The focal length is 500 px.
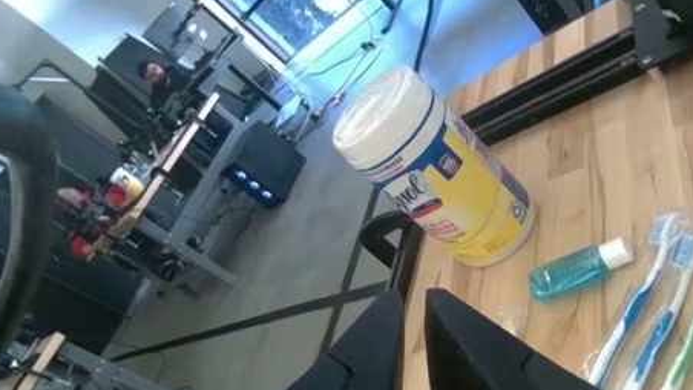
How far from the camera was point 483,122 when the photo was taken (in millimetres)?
697

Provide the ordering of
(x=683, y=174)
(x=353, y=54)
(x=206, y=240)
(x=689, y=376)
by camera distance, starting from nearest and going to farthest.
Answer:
1. (x=689, y=376)
2. (x=683, y=174)
3. (x=206, y=240)
4. (x=353, y=54)

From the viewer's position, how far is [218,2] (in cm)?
494.7

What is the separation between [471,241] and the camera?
0.51 metres

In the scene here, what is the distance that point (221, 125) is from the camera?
410.3cm

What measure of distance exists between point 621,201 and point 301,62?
497.9 cm

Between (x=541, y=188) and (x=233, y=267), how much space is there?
354.2 cm

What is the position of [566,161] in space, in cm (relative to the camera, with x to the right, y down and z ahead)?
(24.5, -3.7, 54.2)

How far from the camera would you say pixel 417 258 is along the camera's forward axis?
639 millimetres

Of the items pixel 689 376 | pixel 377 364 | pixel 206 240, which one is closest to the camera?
pixel 377 364

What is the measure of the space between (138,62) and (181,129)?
80.0 centimetres

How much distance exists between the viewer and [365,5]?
15.670ft

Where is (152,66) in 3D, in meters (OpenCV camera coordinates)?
(-1.596, -1.055, 4.217)

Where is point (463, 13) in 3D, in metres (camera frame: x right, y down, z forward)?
(0.811, -1.249, 3.424)

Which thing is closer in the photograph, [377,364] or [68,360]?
[377,364]

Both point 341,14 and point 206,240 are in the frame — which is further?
point 341,14

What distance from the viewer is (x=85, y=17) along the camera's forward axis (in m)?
4.50

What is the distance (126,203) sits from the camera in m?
3.40

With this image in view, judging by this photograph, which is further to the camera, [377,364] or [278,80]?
[278,80]

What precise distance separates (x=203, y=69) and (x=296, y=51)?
1084 millimetres

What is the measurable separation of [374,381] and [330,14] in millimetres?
5175

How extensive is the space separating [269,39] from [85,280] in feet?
9.28

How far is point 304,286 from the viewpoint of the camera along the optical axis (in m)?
2.77
